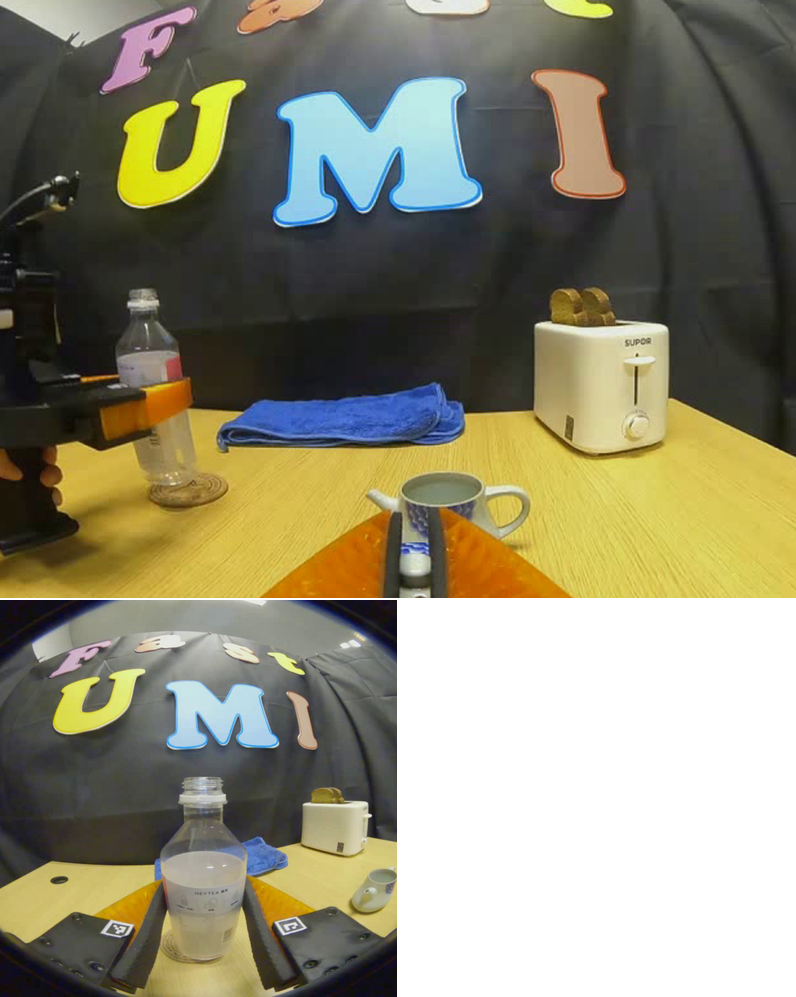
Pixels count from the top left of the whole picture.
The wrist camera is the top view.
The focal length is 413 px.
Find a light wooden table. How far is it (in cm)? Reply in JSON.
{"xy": [718, 533], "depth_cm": 22.3}
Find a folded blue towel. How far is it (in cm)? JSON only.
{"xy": [344, 420], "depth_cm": 56.7}
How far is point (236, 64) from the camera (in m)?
0.670
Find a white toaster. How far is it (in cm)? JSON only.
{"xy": [603, 383], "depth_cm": 42.2}
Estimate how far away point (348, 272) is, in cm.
67.6
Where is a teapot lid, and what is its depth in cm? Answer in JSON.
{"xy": [417, 564], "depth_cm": 10.1}
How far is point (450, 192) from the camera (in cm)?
65.8
